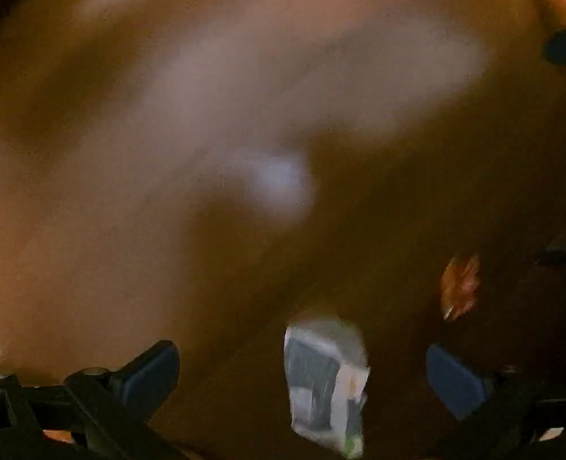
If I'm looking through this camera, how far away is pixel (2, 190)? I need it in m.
0.305 metres

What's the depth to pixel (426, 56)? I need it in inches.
13.6 inches

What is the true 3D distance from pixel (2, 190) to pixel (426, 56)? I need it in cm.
38.5 centimetres

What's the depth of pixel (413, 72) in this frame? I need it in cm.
34.6 centimetres

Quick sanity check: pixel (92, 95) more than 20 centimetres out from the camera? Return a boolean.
True

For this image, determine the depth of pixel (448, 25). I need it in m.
0.345 metres

